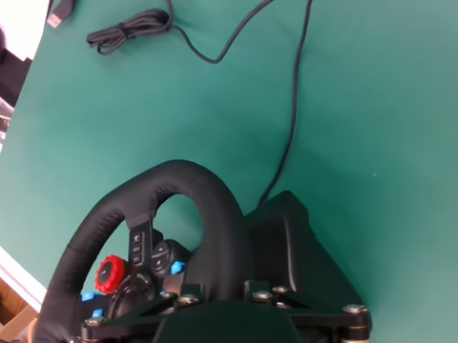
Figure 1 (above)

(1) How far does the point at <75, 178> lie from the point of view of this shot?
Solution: 22.4 inches.
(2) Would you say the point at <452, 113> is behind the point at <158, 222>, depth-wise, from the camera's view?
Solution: No.
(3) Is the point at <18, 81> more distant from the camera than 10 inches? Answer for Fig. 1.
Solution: Yes.
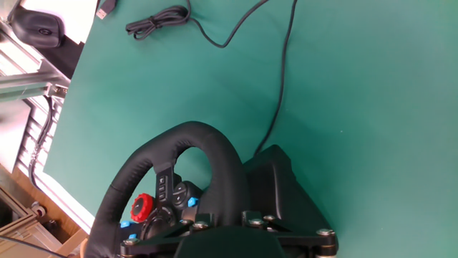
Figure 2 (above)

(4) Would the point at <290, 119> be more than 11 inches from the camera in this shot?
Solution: Yes.
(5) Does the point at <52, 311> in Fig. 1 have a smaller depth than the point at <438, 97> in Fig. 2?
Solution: No.
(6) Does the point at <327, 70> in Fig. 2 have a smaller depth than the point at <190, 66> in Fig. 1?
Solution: Yes.
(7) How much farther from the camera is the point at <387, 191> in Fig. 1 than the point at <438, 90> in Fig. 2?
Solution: 2.3 inches.
